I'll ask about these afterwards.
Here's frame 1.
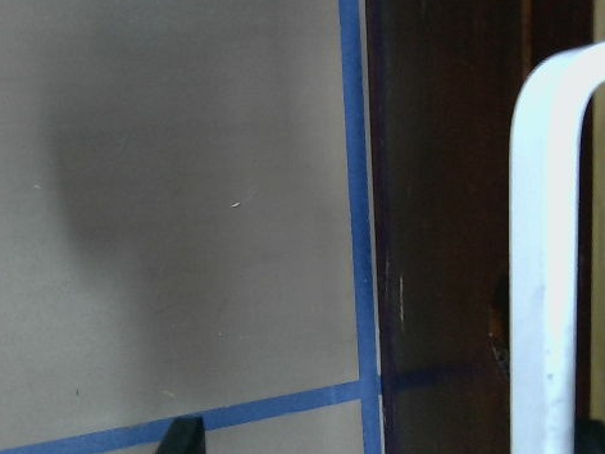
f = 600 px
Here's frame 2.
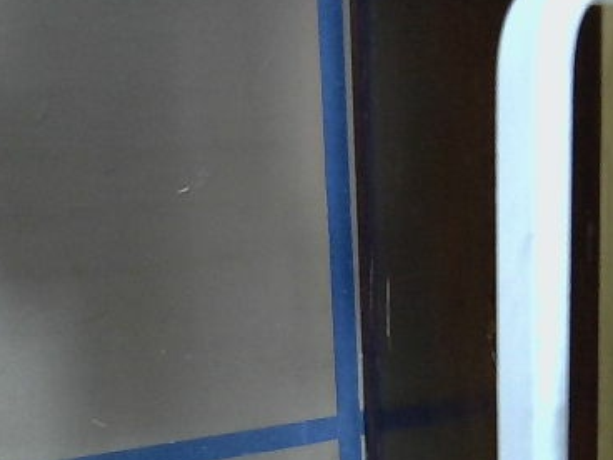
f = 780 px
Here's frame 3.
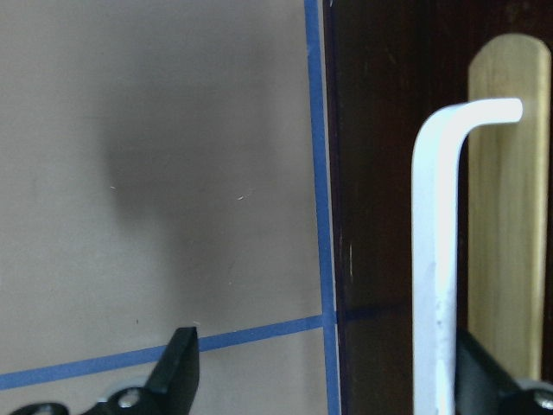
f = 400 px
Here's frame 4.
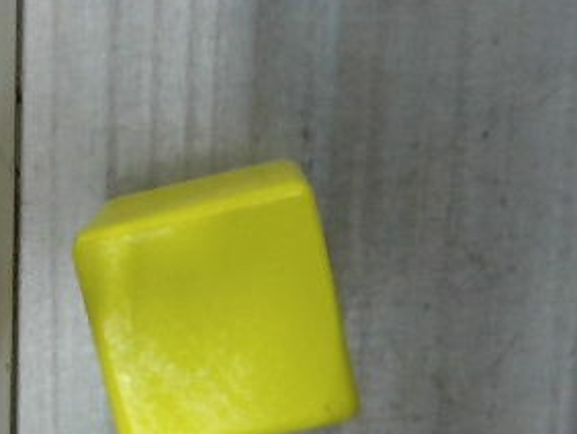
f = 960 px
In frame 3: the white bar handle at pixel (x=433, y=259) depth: 5.1 inches
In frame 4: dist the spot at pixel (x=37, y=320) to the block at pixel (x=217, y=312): 2.8 inches
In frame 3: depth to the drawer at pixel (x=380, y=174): 9.0 inches
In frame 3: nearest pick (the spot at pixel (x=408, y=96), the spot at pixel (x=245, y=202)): The spot at pixel (x=408, y=96)
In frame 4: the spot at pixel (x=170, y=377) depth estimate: 7.5 inches
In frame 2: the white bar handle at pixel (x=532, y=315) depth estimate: 5.4 inches
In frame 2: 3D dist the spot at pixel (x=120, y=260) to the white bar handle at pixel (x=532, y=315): 7.0 inches
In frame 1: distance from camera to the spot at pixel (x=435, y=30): 8.5 inches
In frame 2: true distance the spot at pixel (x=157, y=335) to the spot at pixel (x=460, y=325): 4.6 inches
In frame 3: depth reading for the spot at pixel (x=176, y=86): 10.0 inches
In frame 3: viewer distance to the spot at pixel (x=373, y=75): 8.8 inches
